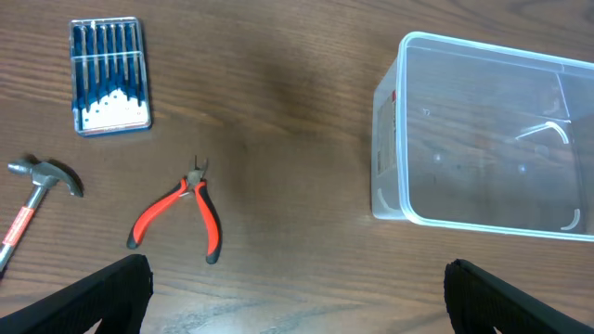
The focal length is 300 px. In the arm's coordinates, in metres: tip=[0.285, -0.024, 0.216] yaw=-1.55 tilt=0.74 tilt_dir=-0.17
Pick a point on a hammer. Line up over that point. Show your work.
Hammer: at (46, 173)
Spot straight below the gripper: (260, 257)
Error right in the image ~ -0.208 m
Error up in the image ~ 0.076 m
Image right, in the arm's axes = (cos(yaw), sin(yaw)) = (cos(-1.55), sin(-1.55)) = (0.021, -1.000)
Image up, in the arm's axes = (-sin(yaw), cos(yaw)) = (1.000, 0.021)
Move = error right * image right + error up * image up = -0.208 * (0.021, -1.000) + 0.076 * (1.000, 0.021) = (0.072, 0.210) m
Goal = tip + move = (0.285, -0.024) + (0.072, 0.210) = (0.357, 0.186) m
Length of the move = sqrt(0.072**2 + 0.210**2) = 0.222 m
Already lined up (within 0.02 m)? 0.222 >= 0.02, so no
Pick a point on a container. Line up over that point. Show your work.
Container: at (484, 144)
Spot straight below the gripper: (260, 257)
Error right in the image ~ 0.276 m
Error up in the image ~ 0.139 m
Image right, in the arm's axes = (cos(yaw), sin(yaw)) = (cos(-1.55), sin(-1.55)) = (0.021, -1.000)
Image up, in the arm's axes = (-sin(yaw), cos(yaw)) = (1.000, 0.021)
Move = error right * image right + error up * image up = 0.276 * (0.021, -1.000) + 0.139 * (1.000, 0.021) = (0.145, -0.273) m
Goal = tip + move = (0.285, -0.024) + (0.145, -0.273) = (0.430, -0.297) m
Length of the move = sqrt(0.145**2 + (-0.273)**2) = 0.309 m
Already lined up (within 0.02 m)? 0.309 >= 0.02, so no
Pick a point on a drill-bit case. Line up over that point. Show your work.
Drill-bit case: at (109, 87)
Spot straight below the gripper: (260, 257)
Error right in the image ~ -0.169 m
Error up in the image ~ 0.175 m
Image right, in the arm's axes = (cos(yaw), sin(yaw)) = (cos(-1.55), sin(-1.55)) = (0.021, -1.000)
Image up, in the arm's axes = (-sin(yaw), cos(yaw)) = (1.000, 0.021)
Move = error right * image right + error up * image up = -0.169 * (0.021, -1.000) + 0.175 * (1.000, 0.021) = (0.171, 0.173) m
Goal = tip + move = (0.285, -0.024) + (0.171, 0.173) = (0.456, 0.149) m
Length of the move = sqrt(0.171**2 + 0.173**2) = 0.243 m
Already lined up (within 0.02 m)? 0.243 >= 0.02, so no
